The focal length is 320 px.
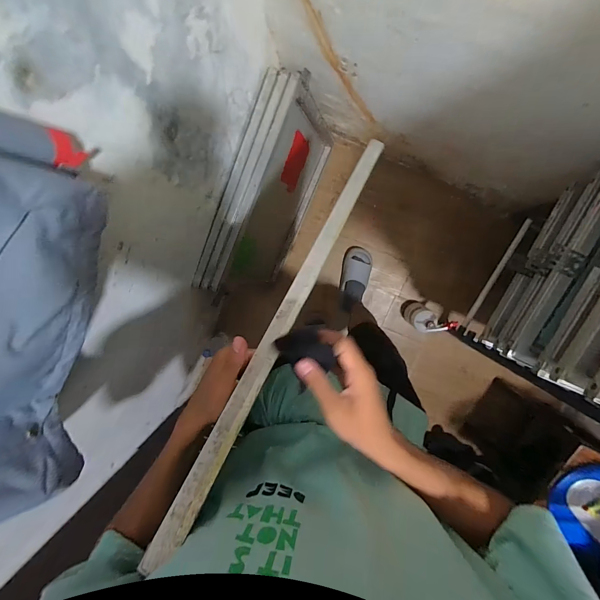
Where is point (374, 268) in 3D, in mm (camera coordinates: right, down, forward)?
(327, -137, 1406)

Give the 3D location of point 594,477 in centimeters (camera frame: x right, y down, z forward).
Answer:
(82.9, 50.1, 90.4)

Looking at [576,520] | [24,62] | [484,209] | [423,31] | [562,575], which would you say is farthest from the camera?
[484,209]

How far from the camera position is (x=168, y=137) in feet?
2.023

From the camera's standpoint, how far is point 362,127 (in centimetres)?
122.0

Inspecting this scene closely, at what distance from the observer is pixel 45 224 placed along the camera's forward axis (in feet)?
1.094

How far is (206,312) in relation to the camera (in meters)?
1.250

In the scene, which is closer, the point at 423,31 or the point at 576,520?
the point at 423,31

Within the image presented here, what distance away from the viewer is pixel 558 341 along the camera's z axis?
65.9 cm

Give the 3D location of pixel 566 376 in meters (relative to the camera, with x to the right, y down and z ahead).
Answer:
(0.482, 0.139, 0.582)

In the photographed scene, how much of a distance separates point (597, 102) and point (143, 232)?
35.91 inches

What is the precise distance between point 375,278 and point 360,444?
3.728 ft

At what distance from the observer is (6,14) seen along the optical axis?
0.309 metres

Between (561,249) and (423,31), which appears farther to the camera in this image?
(561,249)

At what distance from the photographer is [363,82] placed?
2.932 ft

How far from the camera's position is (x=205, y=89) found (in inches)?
26.58

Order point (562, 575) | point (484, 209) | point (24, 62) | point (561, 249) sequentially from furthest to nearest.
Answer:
point (484, 209) → point (561, 249) → point (24, 62) → point (562, 575)

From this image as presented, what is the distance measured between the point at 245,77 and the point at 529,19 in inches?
23.76

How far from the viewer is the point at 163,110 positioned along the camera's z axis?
1.870 feet

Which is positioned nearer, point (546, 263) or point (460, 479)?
point (460, 479)

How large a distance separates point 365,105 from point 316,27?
1.030ft

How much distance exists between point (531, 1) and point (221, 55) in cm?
55.4

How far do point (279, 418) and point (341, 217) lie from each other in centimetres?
32.9
